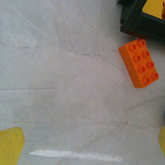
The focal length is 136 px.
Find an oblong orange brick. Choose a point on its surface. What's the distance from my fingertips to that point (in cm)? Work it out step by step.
Where the fingertips would meet: pixel (90, 134), depth ≈ 9.3 cm
Oblong orange brick: pixel (139, 63), depth ≈ 18.1 cm
Ahead = object depth − fingertip depth = 18.1 − 9.3 = 8.8 cm
Right of the fingertips ≈ 6.5 cm
Down from the fingertips ≈ -6.1 cm
Straight-line distance = √(ahead² + right² + down²) = √(8.8² + 6.5² + (-6.1)²) = 12.5 cm
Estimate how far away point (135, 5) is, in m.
0.14
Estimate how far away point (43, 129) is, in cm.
15.8
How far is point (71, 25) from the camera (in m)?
0.17
